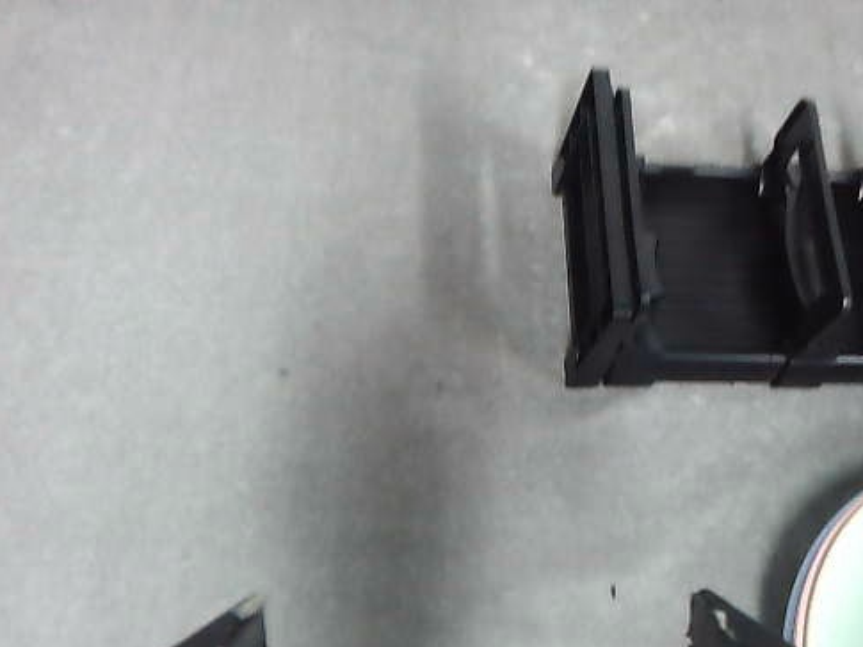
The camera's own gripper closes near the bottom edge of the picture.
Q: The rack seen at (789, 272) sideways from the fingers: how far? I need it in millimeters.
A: Right by 153 mm
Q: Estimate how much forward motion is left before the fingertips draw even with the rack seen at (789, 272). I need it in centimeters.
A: 30.0 cm
